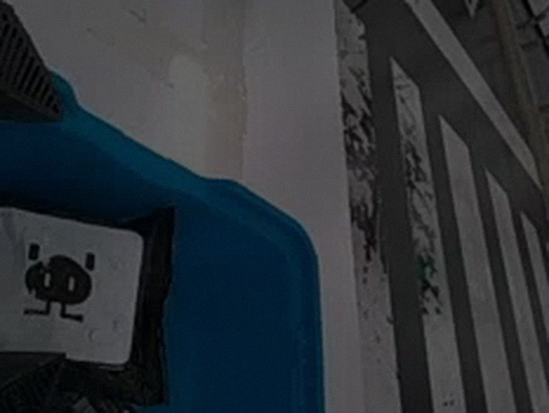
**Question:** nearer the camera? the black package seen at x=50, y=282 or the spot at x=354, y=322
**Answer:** The black package seen at x=50, y=282.

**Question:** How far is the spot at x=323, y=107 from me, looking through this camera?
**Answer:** 53.9 centimetres.

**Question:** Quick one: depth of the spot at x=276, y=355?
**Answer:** 26.6 centimetres.

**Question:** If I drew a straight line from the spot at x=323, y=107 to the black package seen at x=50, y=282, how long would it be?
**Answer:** 40.0 centimetres.

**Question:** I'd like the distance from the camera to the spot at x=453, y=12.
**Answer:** 501.8 centimetres.

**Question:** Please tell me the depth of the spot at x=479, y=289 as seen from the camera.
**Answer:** 335.0 centimetres.

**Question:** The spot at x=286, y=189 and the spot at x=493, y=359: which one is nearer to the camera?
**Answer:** The spot at x=286, y=189.

